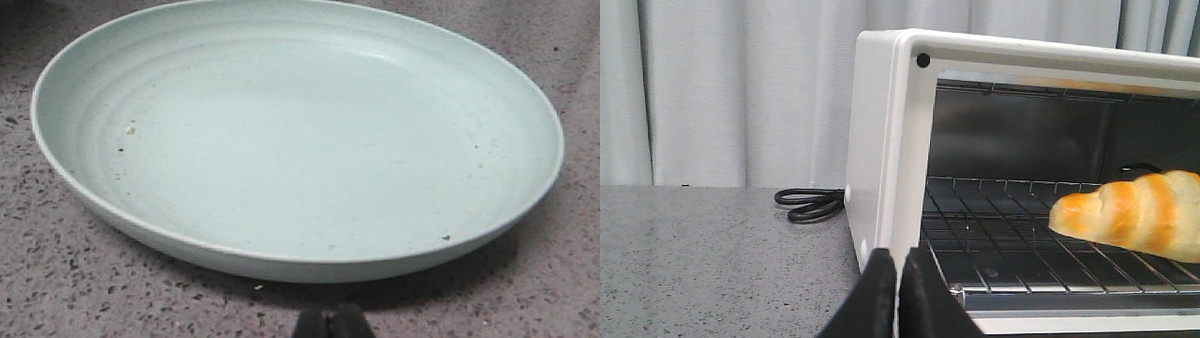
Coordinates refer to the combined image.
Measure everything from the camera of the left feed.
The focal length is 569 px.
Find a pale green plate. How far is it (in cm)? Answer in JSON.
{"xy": [295, 133], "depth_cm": 24.9}
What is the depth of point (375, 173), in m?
0.232
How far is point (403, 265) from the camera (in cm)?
16.5
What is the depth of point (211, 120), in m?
0.249
